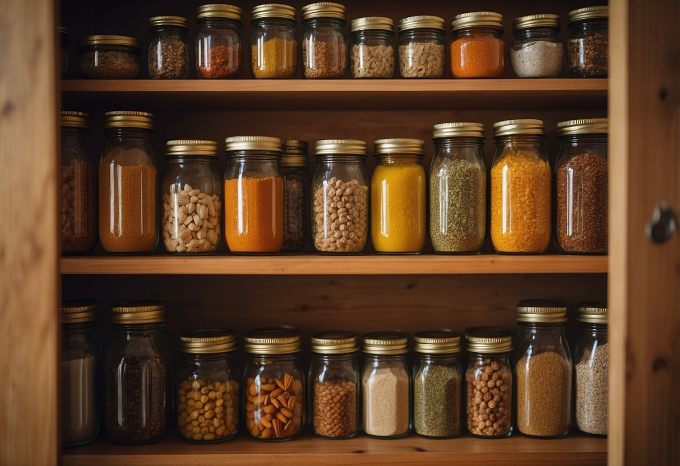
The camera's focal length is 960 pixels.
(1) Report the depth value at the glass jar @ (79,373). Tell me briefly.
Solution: Close to 44.2 in.
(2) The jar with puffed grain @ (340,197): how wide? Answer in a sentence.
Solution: It's about 2.6 in across.
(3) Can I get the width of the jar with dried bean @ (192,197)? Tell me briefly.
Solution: Maybe 2.8 in.
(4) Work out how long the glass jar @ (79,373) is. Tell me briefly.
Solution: 6.6 in, roughly.
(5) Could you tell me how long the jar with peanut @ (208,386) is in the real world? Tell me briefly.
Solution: 5.3 in.
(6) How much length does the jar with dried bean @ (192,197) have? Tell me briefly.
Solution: Looks like 5.4 in.
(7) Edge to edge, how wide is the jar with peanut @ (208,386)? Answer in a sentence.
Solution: I'd put it at 2.9 in.
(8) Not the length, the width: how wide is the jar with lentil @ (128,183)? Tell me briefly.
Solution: 2.6 in wide.
